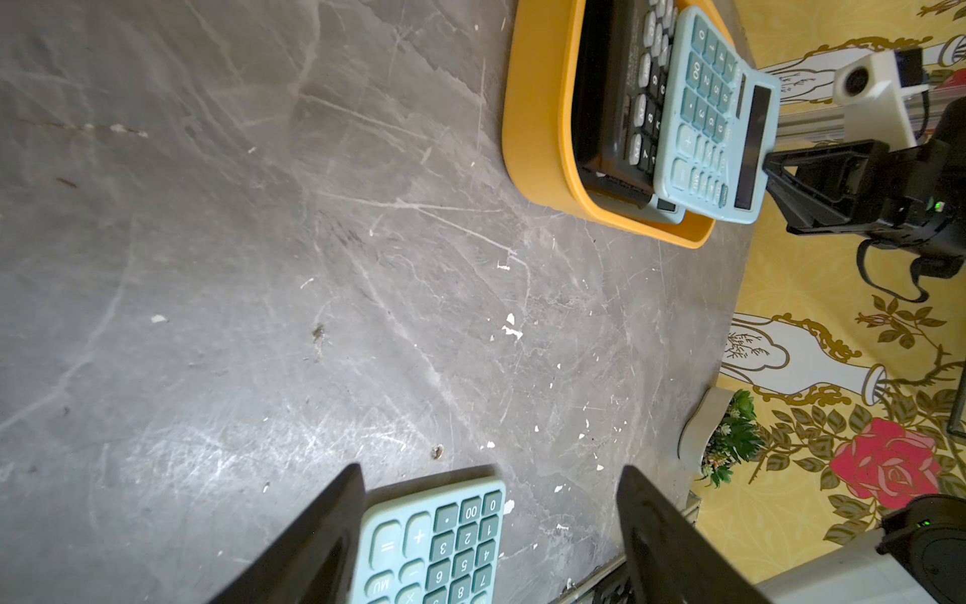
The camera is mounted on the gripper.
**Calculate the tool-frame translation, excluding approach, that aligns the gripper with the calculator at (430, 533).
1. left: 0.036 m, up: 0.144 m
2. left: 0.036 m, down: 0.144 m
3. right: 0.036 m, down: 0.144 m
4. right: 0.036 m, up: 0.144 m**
2

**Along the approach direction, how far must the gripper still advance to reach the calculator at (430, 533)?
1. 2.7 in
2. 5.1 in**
1

